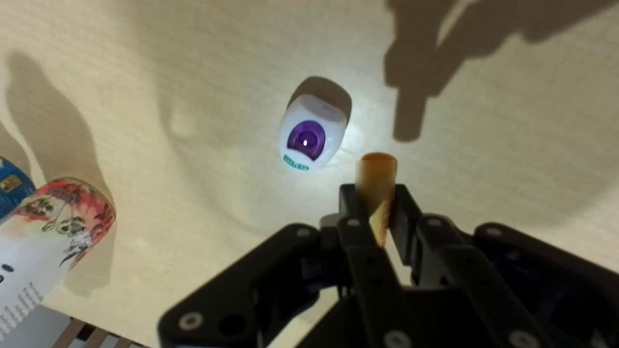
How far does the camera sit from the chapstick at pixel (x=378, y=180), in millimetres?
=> ~154 mm
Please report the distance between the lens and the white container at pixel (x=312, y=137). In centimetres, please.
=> ~20.4 cm
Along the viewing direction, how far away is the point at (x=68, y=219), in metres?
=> ~0.282 m
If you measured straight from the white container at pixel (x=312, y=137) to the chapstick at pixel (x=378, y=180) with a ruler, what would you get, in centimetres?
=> ~6.3 cm
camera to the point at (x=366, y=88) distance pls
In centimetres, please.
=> ~21.0 cm
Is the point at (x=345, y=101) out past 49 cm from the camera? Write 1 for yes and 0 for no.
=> 0
